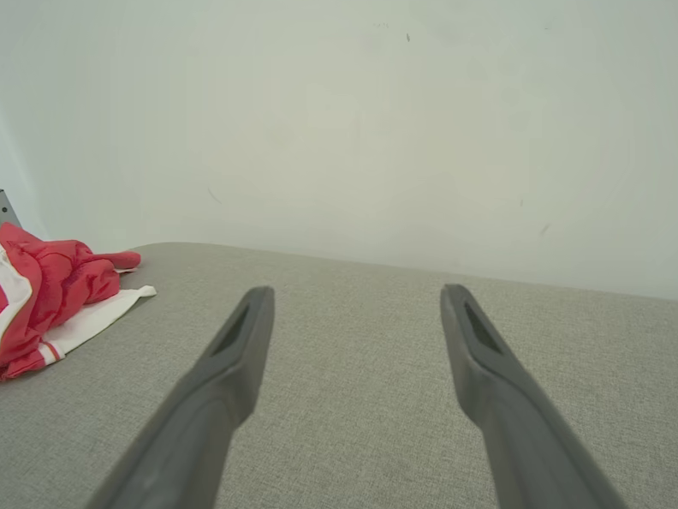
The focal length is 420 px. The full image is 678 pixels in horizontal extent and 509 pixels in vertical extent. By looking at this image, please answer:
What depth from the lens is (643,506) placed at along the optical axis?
0.653 feet

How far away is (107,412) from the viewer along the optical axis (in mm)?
319

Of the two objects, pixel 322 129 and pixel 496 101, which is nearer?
pixel 496 101

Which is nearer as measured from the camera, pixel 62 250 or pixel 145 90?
pixel 62 250

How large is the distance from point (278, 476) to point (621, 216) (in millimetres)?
474

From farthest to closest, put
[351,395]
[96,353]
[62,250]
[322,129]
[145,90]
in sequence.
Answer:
[145,90]
[322,129]
[62,250]
[96,353]
[351,395]

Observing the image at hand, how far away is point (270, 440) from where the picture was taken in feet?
0.90

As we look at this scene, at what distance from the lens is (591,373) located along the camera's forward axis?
0.29 metres

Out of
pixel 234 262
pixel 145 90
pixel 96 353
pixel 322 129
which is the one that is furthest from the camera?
pixel 145 90

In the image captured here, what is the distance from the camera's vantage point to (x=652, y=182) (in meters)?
0.45

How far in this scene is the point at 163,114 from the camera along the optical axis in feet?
2.47

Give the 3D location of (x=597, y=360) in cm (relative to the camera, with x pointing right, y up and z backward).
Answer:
(19.2, -7.9, -29.7)

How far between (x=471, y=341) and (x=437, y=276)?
0.39 m

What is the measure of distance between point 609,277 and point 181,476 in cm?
58.3

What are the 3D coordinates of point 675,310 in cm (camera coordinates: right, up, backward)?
(30.2, -5.1, -34.9)

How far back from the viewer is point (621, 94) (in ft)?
1.41

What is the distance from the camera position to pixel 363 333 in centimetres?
35.9

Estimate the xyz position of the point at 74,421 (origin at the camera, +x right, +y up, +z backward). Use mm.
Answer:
(-195, -123, -319)

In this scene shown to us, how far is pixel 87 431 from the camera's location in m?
0.31

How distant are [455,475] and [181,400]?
208 mm

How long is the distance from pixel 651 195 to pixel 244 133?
0.58 m

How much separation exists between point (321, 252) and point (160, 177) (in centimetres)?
35.9

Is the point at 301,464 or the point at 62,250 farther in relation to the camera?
the point at 62,250
